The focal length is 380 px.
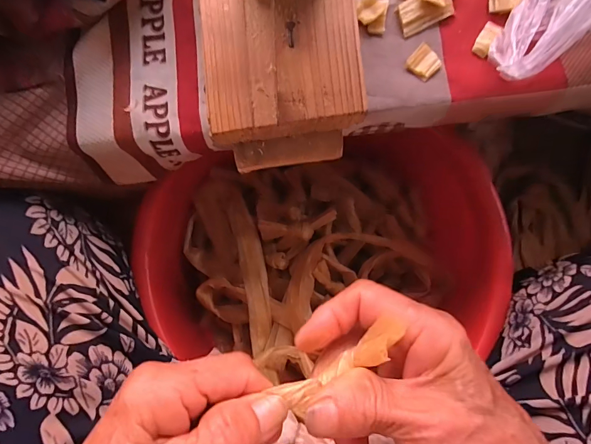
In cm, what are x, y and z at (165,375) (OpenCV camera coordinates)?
(-5.4, 6.4, 15.6)

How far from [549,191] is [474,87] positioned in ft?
1.54

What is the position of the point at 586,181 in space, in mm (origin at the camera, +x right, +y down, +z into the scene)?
(469, -65, 620)

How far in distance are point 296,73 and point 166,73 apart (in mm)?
97

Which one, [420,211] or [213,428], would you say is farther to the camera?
[420,211]

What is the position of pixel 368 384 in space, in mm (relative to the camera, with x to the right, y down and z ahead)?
(31, 68, 159)

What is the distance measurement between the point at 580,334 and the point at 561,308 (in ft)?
0.08

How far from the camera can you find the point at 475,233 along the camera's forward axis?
0.36 metres

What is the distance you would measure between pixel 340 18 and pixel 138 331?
0.24 m

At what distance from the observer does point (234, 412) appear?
6.10 inches

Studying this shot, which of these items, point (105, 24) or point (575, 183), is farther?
point (575, 183)

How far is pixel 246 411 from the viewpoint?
159mm

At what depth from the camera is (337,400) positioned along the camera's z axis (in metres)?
0.16

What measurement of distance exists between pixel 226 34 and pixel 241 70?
0.89 inches

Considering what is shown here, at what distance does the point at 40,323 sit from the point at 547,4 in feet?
1.22

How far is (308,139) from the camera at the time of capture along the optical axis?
221 millimetres

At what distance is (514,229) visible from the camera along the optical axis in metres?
0.61

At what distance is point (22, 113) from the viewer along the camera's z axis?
231 millimetres

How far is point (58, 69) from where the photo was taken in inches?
9.24

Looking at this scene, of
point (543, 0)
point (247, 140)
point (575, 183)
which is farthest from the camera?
point (575, 183)

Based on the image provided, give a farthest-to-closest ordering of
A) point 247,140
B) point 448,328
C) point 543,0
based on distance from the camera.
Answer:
point 543,0
point 247,140
point 448,328

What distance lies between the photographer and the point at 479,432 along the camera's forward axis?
0.15 meters

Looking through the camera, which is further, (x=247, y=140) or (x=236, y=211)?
(x=236, y=211)
